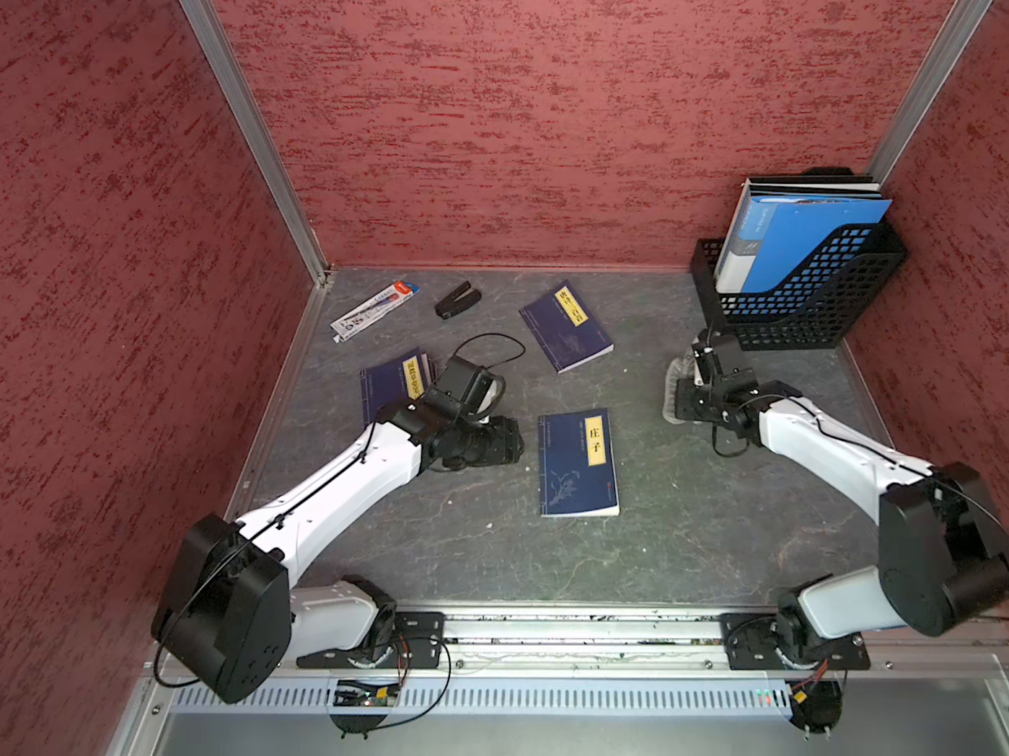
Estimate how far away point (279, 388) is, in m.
1.086
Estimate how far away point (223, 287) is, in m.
0.920
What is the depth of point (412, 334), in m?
1.117
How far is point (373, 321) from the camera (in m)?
1.130
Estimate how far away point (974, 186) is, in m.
0.827
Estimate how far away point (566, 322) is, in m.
1.119
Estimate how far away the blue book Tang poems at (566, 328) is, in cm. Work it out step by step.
True size ≈ 12.9 cm
Edge pixels: (540, 344), (592, 312)
Size in the image = √((592 - 540)² + (344 - 312)²) = 61 px
Focal length ≈ 520 px
Depth = focal length · true size / size in the image = 520 · 12.9 / 61 = 110.0 cm
